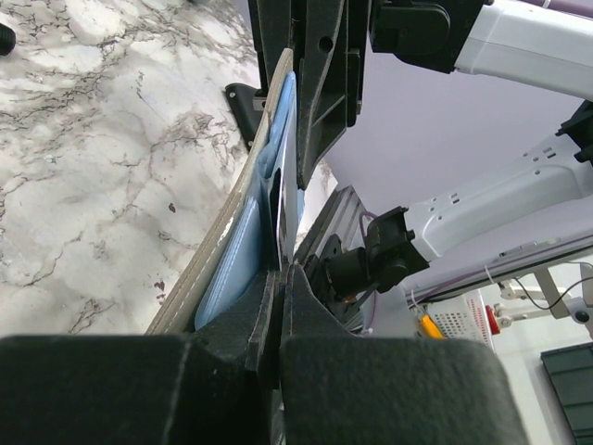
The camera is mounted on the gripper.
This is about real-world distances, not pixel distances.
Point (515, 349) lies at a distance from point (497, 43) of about 2.848m.
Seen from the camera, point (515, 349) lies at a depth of 2.558m.
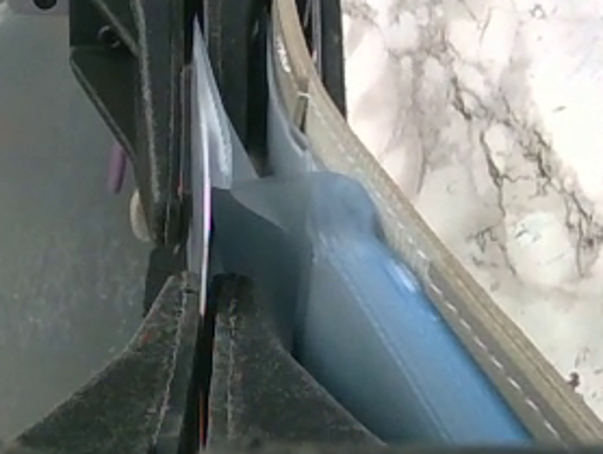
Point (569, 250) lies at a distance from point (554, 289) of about 0.016m.
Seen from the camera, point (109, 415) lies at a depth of 0.087m.
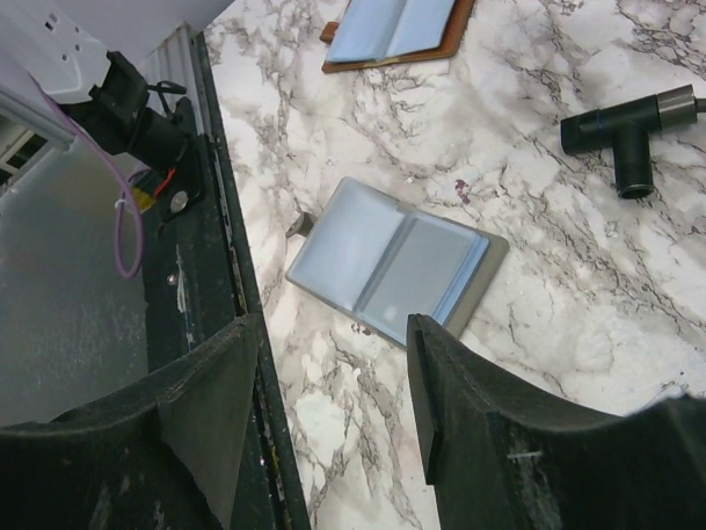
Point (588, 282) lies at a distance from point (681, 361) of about 0.065m.
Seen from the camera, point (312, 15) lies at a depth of 0.556m.
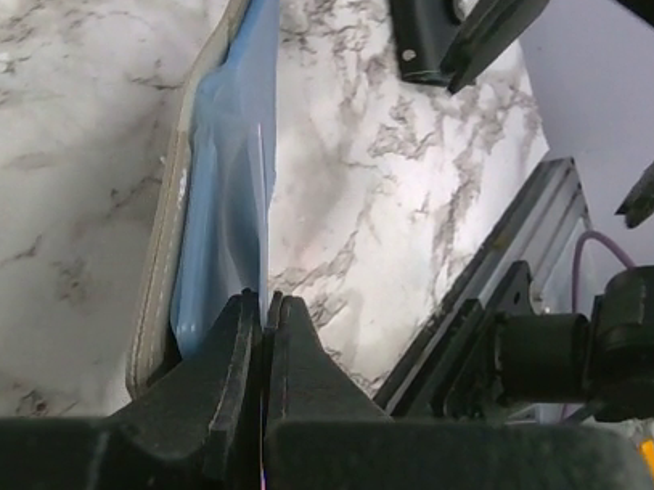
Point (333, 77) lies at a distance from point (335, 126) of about 0.028m.
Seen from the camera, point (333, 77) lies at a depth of 0.350m.
